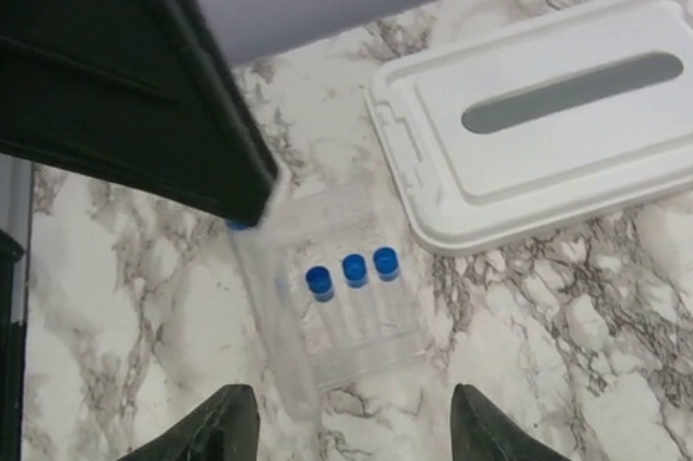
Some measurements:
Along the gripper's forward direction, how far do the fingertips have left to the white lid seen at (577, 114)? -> 33.0 centimeters more.
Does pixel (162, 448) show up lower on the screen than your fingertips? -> Yes.
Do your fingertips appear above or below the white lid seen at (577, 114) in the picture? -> In the picture, the fingertips are below the white lid seen at (577, 114).
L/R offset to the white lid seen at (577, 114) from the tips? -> Should be 15.3 centimeters right.
